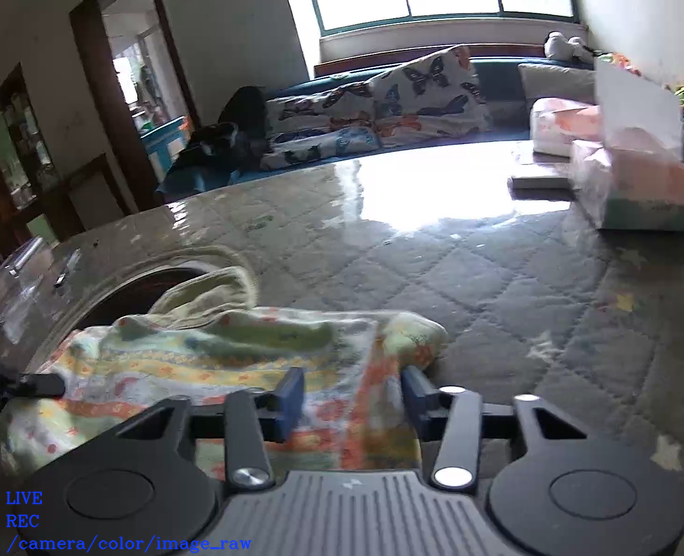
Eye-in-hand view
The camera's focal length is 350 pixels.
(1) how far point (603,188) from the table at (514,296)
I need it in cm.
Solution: 12.8 cm
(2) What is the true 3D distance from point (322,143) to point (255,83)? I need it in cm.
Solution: 71.2 cm
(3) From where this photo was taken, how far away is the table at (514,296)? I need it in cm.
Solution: 19.6 cm
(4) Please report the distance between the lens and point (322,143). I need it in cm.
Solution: 156.0 cm
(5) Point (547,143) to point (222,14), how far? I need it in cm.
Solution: 207.0 cm
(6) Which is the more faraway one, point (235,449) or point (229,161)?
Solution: Point (229,161)
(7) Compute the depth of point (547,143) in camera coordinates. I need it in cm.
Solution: 35.1 cm
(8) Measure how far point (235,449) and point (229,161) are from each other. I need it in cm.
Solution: 159.0 cm
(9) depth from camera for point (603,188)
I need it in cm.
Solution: 20.6 cm
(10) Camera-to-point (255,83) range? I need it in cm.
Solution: 178.1 cm
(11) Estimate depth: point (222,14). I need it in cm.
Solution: 151.4 cm
